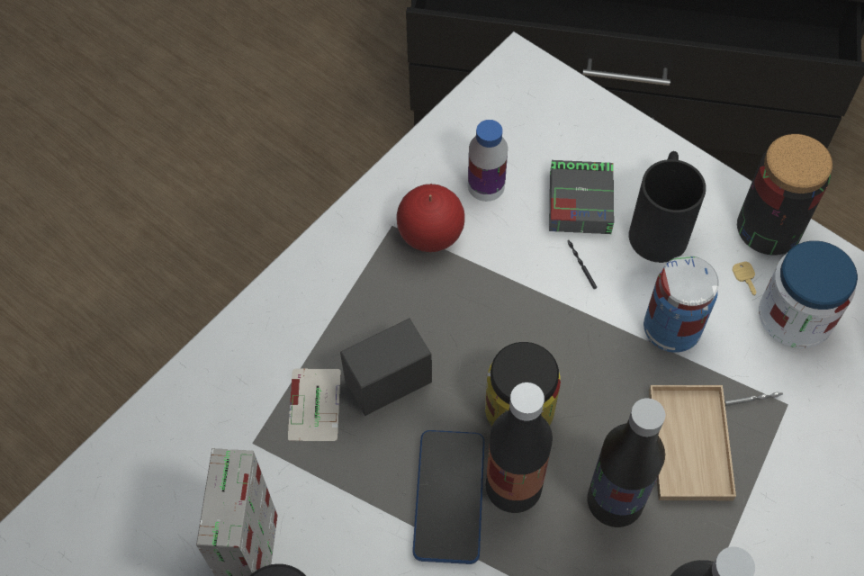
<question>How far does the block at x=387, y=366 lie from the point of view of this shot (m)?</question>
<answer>1.26 m</answer>
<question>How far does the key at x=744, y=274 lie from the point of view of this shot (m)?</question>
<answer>1.40 m</answer>
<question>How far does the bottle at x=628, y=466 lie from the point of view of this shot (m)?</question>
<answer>1.12 m</answer>
